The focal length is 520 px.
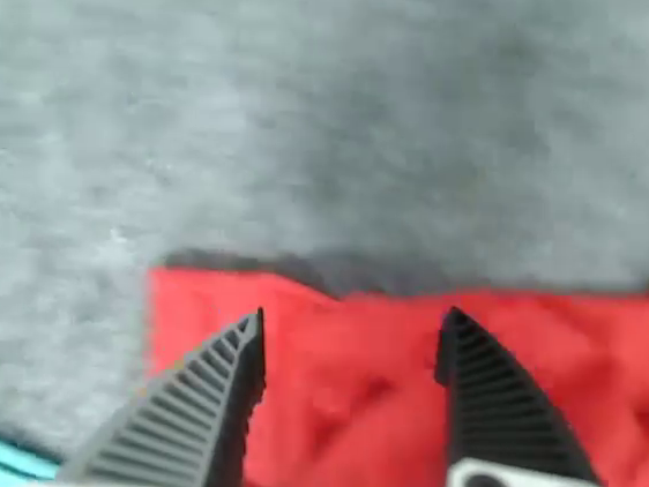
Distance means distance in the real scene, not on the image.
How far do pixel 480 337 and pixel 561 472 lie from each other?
38 millimetres

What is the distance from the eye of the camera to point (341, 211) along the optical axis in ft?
0.547

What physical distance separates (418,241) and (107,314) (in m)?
0.104

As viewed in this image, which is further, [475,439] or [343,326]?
[343,326]

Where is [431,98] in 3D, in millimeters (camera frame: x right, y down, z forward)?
(33, -44, 160)

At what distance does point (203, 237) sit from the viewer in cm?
16.4

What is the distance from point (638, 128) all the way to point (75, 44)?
173 millimetres

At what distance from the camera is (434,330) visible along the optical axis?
0.560 feet

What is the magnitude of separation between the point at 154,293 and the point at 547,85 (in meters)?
0.138

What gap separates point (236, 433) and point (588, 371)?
0.426 feet

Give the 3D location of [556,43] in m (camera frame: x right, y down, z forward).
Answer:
(0.070, -0.060, 0.159)

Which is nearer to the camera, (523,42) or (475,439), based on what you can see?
(475,439)

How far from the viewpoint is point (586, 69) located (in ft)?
0.534

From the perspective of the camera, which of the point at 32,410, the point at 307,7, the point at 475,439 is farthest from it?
the point at 32,410

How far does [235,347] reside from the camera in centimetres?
11.2

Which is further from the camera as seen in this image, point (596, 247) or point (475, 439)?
point (596, 247)

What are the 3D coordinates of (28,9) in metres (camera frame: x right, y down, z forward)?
(-0.081, -0.064, 0.141)

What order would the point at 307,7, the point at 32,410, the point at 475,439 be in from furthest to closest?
1. the point at 32,410
2. the point at 307,7
3. the point at 475,439

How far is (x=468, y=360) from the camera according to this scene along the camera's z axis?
0.352 ft

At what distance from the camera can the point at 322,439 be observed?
0.181 metres

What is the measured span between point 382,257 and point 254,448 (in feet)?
0.265

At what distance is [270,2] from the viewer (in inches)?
5.82

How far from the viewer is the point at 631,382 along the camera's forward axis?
17.9 centimetres
